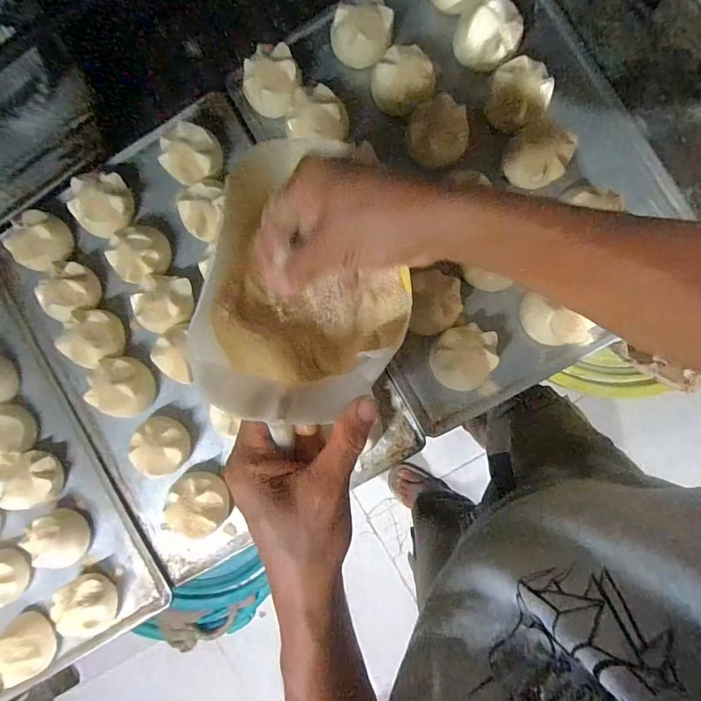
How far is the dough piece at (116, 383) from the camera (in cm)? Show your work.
Endpoints: (84, 394), (156, 394)
Physical size ~ 8.0 cm
Apparent size = 156 - 84 = 72 px
Focal length ~ 440 px
Distance = focal length * physical size / apparent size = 440 * 8.0 / 72 = 48.9 cm
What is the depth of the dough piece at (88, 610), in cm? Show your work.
Endpoints: (49, 609), (118, 609)
Physical size ~ 7.6 cm
Apparent size = 118 - 49 = 69 px
Distance = focal length * physical size / apparent size = 440 * 7.6 / 69 = 48.5 cm
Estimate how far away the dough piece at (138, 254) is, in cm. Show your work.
Endpoints: (110, 265), (169, 241)
Physical size ~ 7.0 cm
Apparent size = sqrt((169 - 110)**2 + (265 - 241)**2) = 64 px
Distance = focal length * physical size / apparent size = 440 * 7.0 / 64 = 48.1 cm
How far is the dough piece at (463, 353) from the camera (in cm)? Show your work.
Endpoints: (428, 359), (499, 359)
Physical size ~ 7.2 cm
Apparent size = 499 - 428 = 71 px
Distance = focal length * physical size / apparent size = 440 * 7.2 / 71 = 44.6 cm
